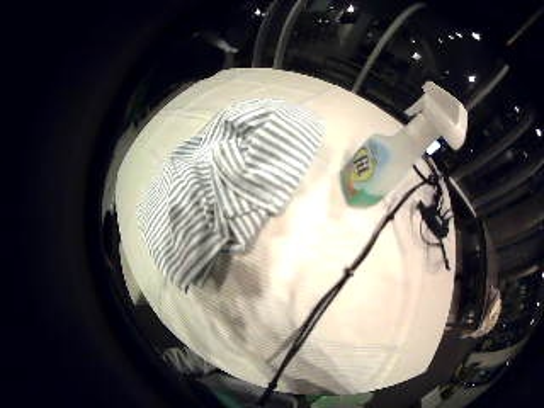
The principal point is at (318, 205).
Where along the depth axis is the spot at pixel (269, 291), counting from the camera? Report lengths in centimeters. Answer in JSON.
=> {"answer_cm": 14.9}
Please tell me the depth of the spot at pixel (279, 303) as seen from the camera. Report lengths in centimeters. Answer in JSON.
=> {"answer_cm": 14.7}
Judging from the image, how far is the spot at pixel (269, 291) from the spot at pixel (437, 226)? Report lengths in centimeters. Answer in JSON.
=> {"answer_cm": 37.6}
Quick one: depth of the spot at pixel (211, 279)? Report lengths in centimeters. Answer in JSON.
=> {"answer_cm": 13.2}
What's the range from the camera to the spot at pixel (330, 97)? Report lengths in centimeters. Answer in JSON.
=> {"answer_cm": 38.1}
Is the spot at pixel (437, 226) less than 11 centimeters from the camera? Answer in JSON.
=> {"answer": false}
